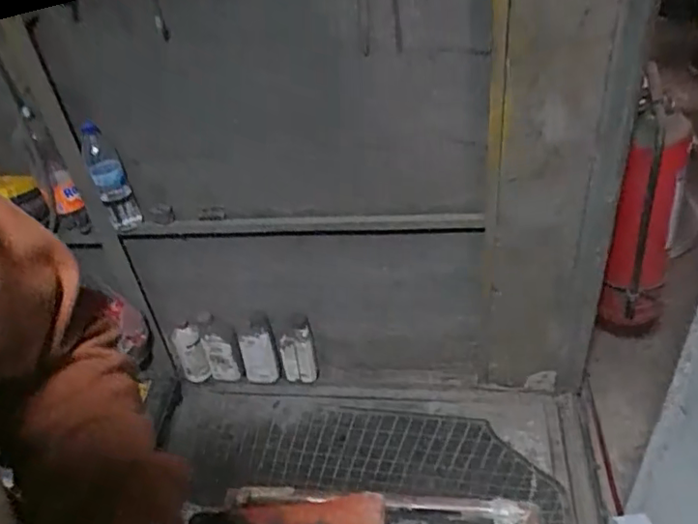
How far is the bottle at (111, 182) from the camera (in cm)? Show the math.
Edge pixels: (85, 122), (133, 228)
Real size ≈ 28.3 cm
Apparent size = √((133 − 85)² + (228 − 122)²) = 116 px
Focal length ≈ 560 px
Distance = focal length × real size / apparent size = 560 × 28.3 / 116 = 136.6 cm
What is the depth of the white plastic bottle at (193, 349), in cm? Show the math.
Edge pixels: (182, 323), (201, 383)
Real size ≈ 18.5 cm
Apparent size = √((201 − 182)² + (383 − 323)²) = 63 px
Distance = focal length × real size / apparent size = 560 × 18.5 / 63 = 164.4 cm
